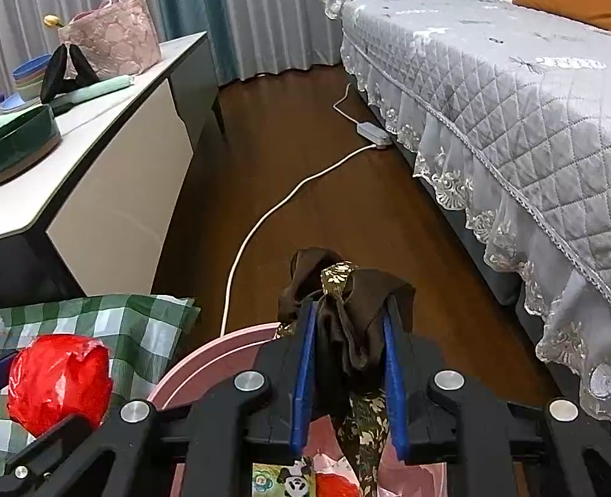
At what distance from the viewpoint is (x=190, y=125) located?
903 millimetres

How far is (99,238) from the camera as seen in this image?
0.414 m

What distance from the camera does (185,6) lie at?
5.247 ft

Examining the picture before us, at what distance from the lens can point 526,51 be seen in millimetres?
431

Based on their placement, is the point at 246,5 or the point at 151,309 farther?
the point at 246,5

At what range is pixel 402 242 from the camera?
79.0 cm

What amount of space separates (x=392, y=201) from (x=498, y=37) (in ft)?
1.568

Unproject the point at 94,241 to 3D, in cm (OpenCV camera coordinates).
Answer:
(-25.3, -0.3, 40.2)

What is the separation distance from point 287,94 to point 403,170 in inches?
36.39

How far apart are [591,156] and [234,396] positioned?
13.96 inches

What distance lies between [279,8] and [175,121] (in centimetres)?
138.3

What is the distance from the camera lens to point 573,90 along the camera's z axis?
0.300 m

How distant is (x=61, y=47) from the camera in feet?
1.886

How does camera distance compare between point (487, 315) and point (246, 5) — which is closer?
point (487, 315)

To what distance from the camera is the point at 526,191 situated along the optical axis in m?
0.388

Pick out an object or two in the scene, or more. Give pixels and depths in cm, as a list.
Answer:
- white sideboard (59, 185): 33.7 cm
- pink basin (188, 369): 31.4 cm
- brown floral scrunchie (354, 351): 11.0 cm

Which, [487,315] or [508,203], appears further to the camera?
[487,315]

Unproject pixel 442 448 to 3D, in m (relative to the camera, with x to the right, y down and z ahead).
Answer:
(0.025, 0.040, 0.063)
